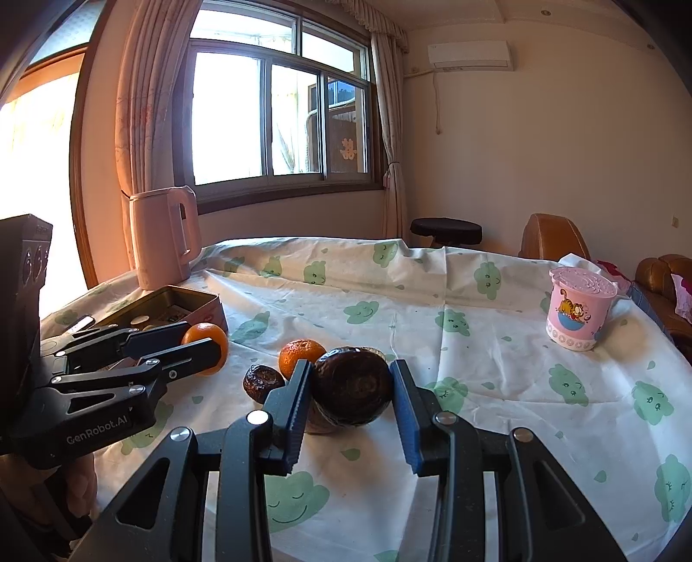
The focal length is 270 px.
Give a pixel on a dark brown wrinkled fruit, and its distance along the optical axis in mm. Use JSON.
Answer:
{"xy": [353, 387], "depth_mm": 107}

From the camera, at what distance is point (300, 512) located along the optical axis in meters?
0.122

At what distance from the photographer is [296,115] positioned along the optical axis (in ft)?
5.020

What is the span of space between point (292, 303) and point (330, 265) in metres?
0.104

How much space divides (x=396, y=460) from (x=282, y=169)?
1.786 m

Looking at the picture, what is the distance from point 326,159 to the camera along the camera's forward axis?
1789mm

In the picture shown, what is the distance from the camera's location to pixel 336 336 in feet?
0.996

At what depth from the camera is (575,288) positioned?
0.739 feet

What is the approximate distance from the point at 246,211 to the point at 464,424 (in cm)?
151.4

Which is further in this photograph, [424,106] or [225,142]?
[424,106]

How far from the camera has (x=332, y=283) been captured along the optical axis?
44.3 cm

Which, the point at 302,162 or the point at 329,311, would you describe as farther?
the point at 302,162

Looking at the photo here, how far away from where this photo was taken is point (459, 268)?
388mm

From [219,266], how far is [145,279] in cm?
18.1

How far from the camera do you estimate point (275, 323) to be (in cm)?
32.8

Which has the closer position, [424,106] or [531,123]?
[531,123]

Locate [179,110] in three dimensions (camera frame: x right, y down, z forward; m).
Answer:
(-0.824, -0.912, 0.848)

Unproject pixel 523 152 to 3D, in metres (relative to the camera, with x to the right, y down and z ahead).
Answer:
(1.494, -1.239, 1.651)
